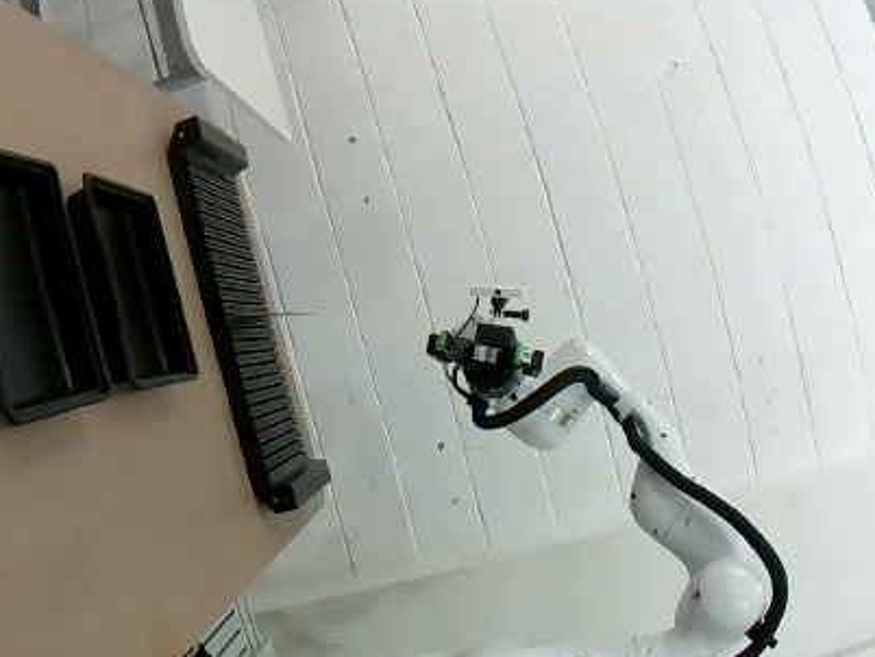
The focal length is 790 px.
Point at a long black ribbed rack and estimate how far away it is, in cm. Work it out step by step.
Position in the image: (207, 157)
Edge pixels: (195, 117), (297, 507)
Size in pixels = sqrt((297 - 195)**2 + (507 - 117)**2) = 403 px
Real size ~ 47.8 cm
Distance = focal length * real size / size in pixels = 790 * 47.8 / 403 = 93.7 cm
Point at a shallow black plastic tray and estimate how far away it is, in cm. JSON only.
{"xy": [9, 249], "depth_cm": 51.5}
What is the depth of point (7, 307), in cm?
50.0
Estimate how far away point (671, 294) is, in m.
1.932
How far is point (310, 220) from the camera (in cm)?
206.9
